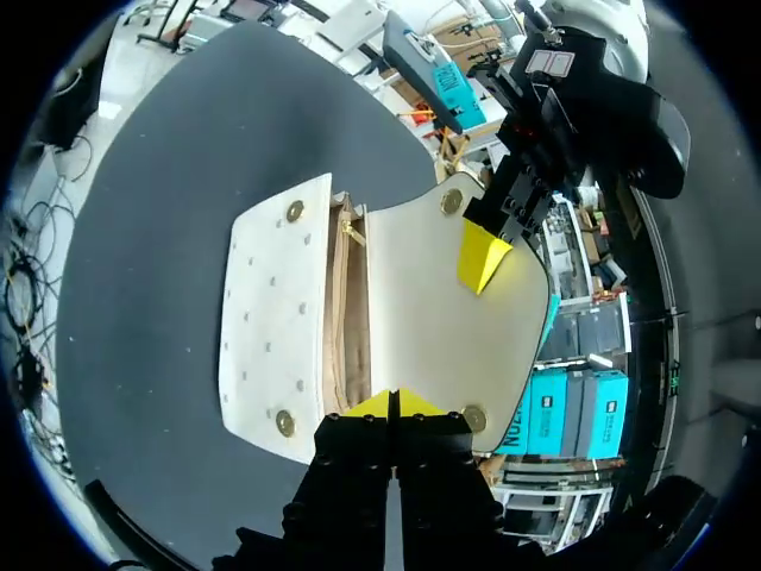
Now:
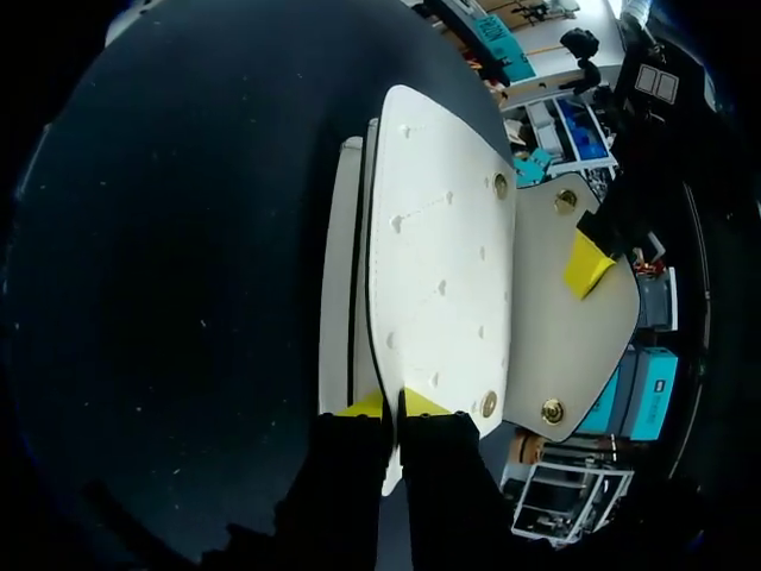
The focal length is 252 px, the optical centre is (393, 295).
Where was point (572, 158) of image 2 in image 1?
hidden
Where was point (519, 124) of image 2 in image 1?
[480, 165]
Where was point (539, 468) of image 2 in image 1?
[512, 496]
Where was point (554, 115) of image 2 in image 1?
hidden
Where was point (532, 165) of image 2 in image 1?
hidden
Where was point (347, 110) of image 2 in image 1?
hidden
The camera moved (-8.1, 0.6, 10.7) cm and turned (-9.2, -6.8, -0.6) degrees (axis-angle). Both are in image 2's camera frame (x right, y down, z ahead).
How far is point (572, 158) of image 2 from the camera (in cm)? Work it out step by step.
Match in image 1: hidden, so can't triangulate
Depth ~ 201.8 cm
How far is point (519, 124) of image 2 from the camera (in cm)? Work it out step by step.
Match in image 1: (480, 165)
Lens distortion: too large to triangulate
Depth ~ 245.7 cm
